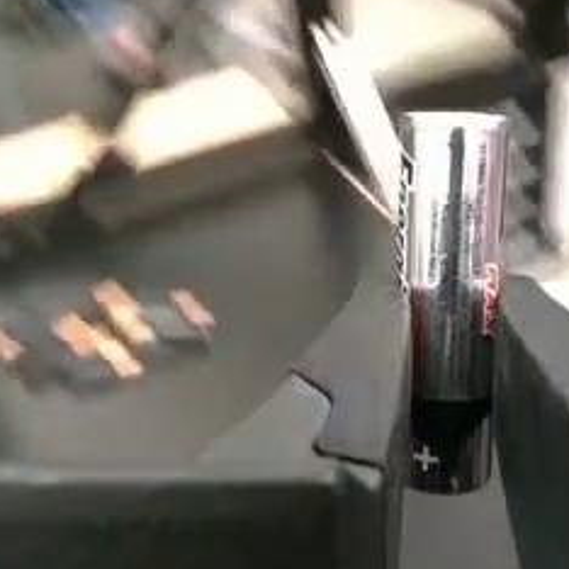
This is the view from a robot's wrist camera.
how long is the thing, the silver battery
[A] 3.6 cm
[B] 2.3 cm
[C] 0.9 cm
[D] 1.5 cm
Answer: A
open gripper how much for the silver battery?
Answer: 1.3 cm
